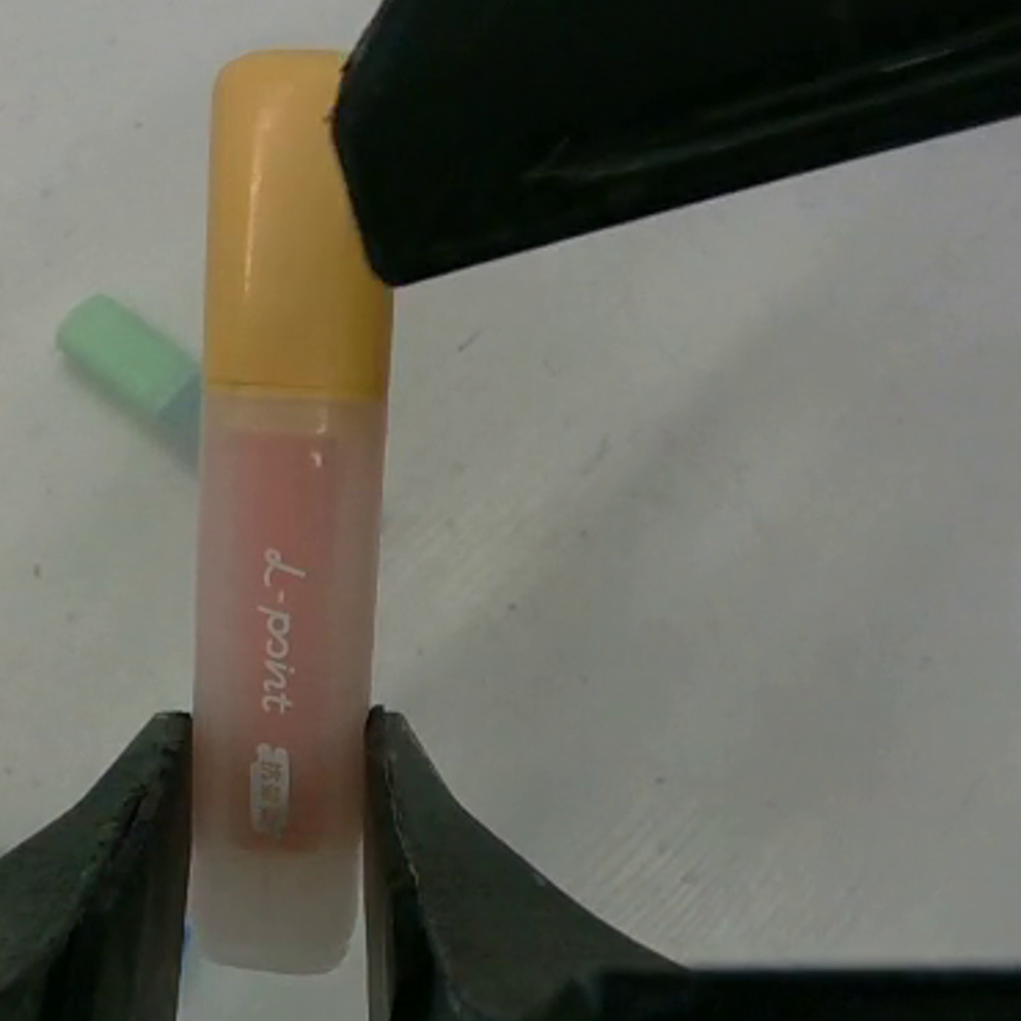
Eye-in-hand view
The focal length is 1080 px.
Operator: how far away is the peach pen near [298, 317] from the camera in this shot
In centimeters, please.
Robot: Around 12.7 cm.
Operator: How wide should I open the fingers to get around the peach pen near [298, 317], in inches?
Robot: 0.9 in wide.
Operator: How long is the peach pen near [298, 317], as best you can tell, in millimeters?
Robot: 116 mm, roughly.
